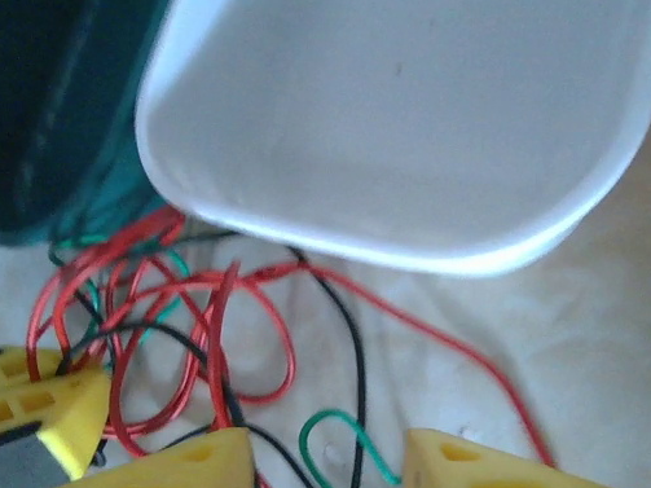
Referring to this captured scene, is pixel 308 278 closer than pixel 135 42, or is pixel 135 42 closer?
pixel 308 278

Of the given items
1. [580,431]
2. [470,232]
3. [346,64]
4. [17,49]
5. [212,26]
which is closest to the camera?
[580,431]

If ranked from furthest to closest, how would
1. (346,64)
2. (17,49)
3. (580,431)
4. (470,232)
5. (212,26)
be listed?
(17,49)
(346,64)
(212,26)
(470,232)
(580,431)

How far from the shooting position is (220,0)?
207mm

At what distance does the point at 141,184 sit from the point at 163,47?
55mm

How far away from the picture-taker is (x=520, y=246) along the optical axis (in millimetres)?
116

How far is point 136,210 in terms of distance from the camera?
0.714ft

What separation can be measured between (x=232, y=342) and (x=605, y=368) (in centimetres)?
14.2

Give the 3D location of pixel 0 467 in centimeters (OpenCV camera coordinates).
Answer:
(-10.3, 7.1, 15.7)

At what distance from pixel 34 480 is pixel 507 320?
170mm

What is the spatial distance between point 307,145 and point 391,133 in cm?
3.8

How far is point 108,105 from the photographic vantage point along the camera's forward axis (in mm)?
294

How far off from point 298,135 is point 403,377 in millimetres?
115

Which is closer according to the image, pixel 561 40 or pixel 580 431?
pixel 580 431

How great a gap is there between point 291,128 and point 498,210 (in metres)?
0.100

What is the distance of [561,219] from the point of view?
114mm

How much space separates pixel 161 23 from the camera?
0.635ft

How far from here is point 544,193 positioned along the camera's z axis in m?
0.177

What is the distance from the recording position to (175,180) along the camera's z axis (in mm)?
174

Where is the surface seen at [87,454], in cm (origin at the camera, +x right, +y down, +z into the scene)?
(-8.7, 7.7, 18.3)

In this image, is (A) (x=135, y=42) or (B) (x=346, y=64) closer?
(B) (x=346, y=64)

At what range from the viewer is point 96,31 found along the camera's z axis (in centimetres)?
31.8

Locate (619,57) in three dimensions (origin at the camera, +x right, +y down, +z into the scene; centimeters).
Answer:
(10.1, -6.4, 17.5)
